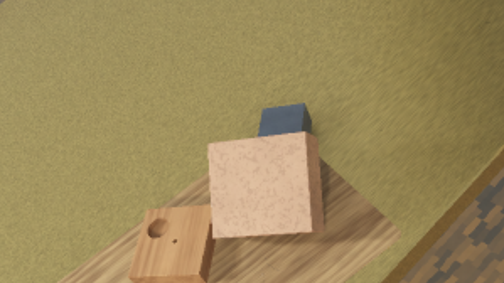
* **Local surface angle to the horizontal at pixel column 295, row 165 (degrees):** 32
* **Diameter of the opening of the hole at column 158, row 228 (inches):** 0.9
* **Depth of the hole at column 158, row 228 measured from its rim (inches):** 0.3
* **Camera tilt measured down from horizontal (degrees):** 45
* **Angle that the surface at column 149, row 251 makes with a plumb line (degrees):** 90
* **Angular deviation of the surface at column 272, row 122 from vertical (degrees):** 90
